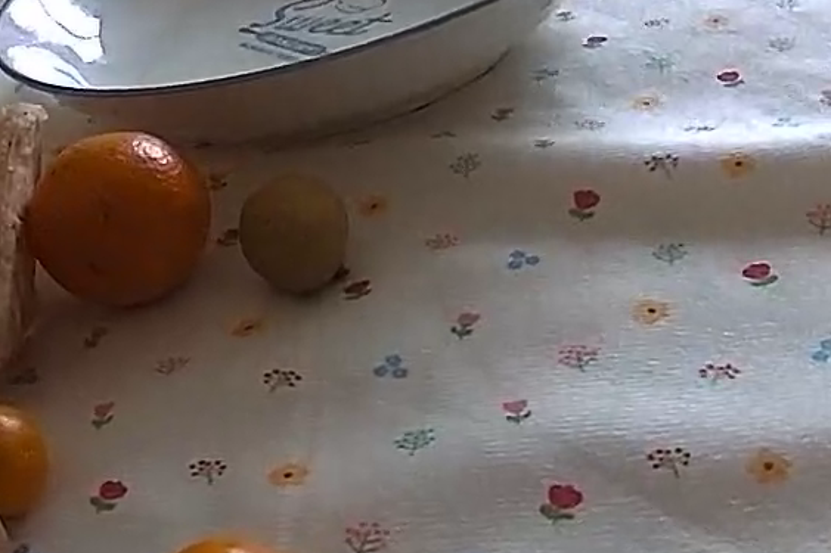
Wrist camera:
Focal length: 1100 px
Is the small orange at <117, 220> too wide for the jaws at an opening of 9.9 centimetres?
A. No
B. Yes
A.
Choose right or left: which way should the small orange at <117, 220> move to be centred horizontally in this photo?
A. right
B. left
A.
